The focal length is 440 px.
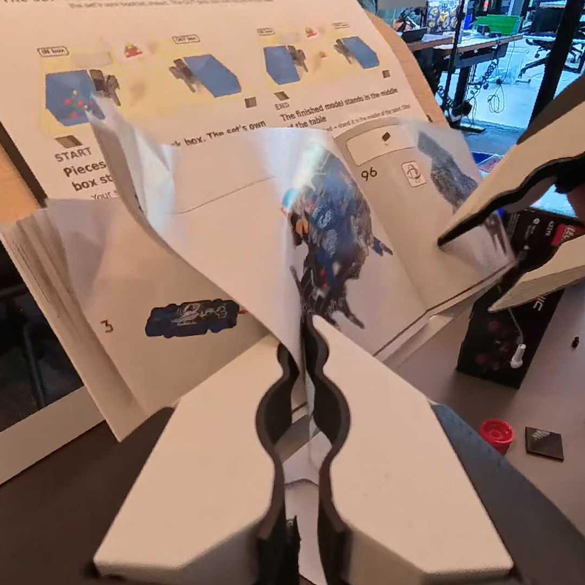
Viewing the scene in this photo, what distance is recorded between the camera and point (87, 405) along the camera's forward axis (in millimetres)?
455

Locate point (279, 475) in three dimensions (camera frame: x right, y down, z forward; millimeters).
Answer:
(-2, 34, 74)

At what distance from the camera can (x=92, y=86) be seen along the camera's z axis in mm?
230

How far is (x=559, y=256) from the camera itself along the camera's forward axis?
0.778 feet

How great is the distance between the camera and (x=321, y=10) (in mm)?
350

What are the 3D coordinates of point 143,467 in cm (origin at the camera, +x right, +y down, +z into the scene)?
(-2.7, 3.3, 7.6)

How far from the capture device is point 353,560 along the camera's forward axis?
6.3cm

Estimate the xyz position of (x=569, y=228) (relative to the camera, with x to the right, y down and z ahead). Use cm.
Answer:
(23.3, -4.8, 37.8)

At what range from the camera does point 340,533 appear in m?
0.06

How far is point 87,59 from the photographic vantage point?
23.5 centimetres

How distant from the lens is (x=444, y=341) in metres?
0.54

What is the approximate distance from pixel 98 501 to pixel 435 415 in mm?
66

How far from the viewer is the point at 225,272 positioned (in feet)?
0.38
